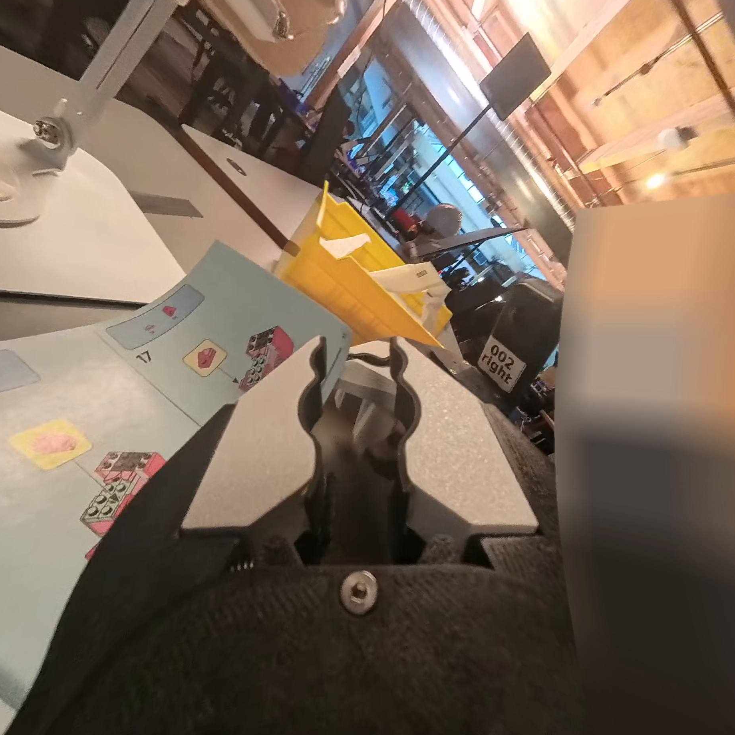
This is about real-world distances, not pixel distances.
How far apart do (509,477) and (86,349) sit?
19.2 cm

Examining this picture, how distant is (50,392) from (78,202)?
0.513ft

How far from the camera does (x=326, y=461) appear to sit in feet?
0.785

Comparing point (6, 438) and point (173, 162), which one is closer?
point (6, 438)

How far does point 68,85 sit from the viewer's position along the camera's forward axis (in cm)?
31.0

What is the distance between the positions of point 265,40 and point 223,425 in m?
0.256

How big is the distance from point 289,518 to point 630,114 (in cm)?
582.6

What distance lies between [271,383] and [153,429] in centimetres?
9.4

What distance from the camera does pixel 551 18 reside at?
388.1cm

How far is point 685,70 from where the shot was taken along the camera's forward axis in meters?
3.054

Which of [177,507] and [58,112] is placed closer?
[177,507]

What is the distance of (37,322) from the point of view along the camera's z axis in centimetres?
14.7

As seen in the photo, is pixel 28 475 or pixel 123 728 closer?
pixel 123 728

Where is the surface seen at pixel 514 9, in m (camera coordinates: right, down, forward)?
(1.870, -4.562, 4.248)

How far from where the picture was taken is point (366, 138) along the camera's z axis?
198.79 inches

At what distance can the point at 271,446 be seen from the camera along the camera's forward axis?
0.080 metres

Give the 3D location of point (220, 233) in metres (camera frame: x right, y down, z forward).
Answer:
(-0.162, -0.145, 0.351)

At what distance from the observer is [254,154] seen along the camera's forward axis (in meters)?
3.280

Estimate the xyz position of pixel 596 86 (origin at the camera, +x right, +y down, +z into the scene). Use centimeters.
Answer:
(277.6, -341.1, 403.8)

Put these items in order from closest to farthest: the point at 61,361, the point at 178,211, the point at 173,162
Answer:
1. the point at 61,361
2. the point at 178,211
3. the point at 173,162

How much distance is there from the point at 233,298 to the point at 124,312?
0.224ft

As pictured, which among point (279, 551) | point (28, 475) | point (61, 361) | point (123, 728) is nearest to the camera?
point (123, 728)

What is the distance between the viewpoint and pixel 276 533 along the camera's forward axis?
64mm
